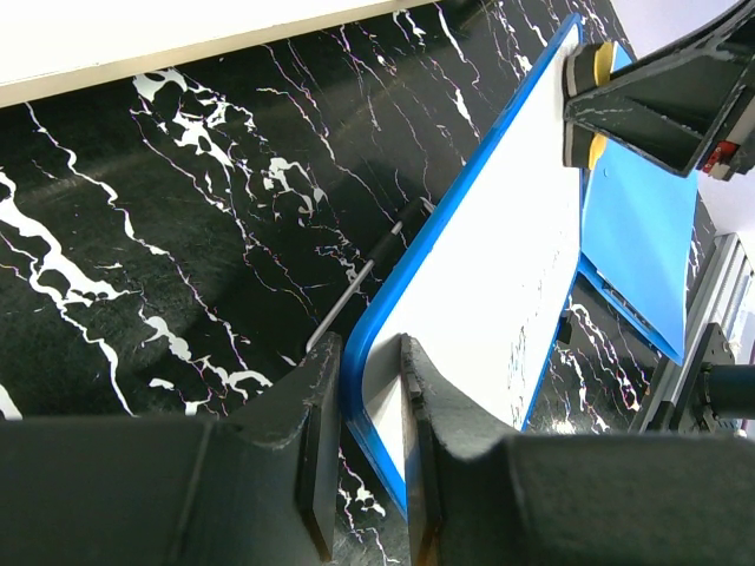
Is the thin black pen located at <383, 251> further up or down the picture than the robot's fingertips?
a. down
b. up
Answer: b
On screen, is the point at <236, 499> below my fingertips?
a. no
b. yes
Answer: b
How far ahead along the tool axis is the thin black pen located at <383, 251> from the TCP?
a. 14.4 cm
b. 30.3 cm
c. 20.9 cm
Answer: a
